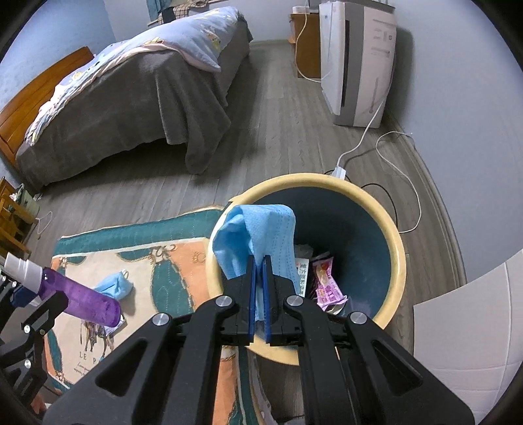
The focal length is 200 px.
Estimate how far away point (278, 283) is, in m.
0.09
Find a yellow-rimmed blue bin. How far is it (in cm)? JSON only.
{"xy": [400, 255], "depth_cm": 20.6}
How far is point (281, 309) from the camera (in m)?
0.08
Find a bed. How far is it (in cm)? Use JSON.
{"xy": [131, 95], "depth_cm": 49.0}
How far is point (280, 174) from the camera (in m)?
0.66
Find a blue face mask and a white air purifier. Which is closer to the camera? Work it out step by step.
Blue face mask: at (258, 235), depth ≈ 11.5 cm
White air purifier: at (356, 62), depth ≈ 52.0 cm
Compare the depths: 11.5 < 52.0
Closer: blue face mask
